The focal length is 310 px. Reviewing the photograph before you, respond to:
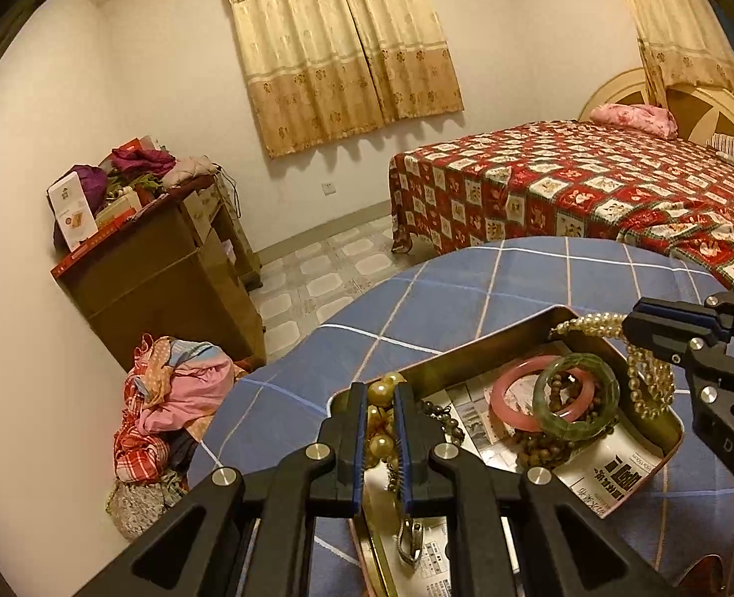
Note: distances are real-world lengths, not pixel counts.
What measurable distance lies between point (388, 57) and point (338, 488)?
2.334 m

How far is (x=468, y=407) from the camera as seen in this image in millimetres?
214

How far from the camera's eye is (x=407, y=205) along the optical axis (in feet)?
4.582

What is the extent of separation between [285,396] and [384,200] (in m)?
2.220

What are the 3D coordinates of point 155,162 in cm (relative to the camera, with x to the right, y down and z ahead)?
(-97.0, -63.1, 105.1)

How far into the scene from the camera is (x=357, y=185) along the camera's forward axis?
217.6 centimetres

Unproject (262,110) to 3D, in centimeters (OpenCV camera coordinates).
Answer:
(-68.0, -122.4, 162.8)

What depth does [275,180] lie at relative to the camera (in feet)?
6.424

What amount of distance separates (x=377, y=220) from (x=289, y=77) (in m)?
1.268

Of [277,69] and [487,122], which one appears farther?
[487,122]

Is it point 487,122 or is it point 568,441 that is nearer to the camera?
point 568,441

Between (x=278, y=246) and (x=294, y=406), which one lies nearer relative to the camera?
(x=294, y=406)

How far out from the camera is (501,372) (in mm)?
230

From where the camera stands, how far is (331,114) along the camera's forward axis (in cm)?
178.2

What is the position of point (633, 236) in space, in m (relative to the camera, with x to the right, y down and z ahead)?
(0.454, -0.113, 0.367)

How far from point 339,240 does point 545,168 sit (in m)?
1.659

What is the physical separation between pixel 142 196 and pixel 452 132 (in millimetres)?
2221

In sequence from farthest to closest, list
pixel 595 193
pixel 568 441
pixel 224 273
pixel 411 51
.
pixel 411 51 → pixel 224 273 → pixel 595 193 → pixel 568 441

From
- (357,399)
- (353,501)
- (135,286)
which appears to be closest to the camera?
(353,501)

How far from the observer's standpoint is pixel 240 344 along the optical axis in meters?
1.112

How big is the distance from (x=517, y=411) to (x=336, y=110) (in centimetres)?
211.5

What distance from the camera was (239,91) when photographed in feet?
5.103

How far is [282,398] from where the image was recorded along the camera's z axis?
0.261m
